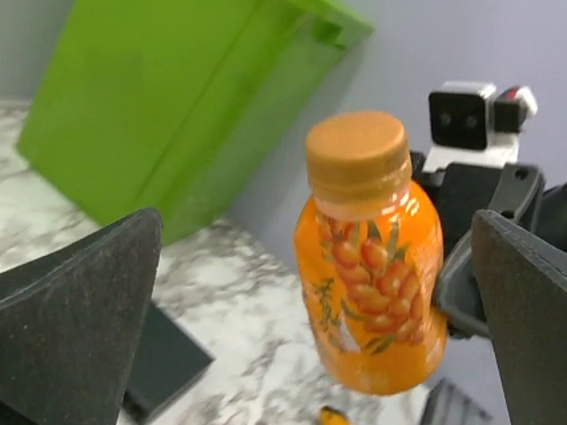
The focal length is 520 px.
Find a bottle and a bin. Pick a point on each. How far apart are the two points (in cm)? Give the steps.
Bottle: at (368, 241), depth ≈ 19.4 cm
Bin: at (196, 43), depth ≈ 55.6 cm
Gap in the image plane ≈ 22.3 cm
Depth gap = 55.6 - 19.4 = 36.2 cm
Straight-line distance = sqrt(gap in the image plane^2 + depth gap^2) = sqrt(22.3^2 + 36.2^2) = 42.5 cm
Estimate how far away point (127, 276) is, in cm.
12.6
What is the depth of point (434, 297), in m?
0.22
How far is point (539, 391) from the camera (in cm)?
9.9
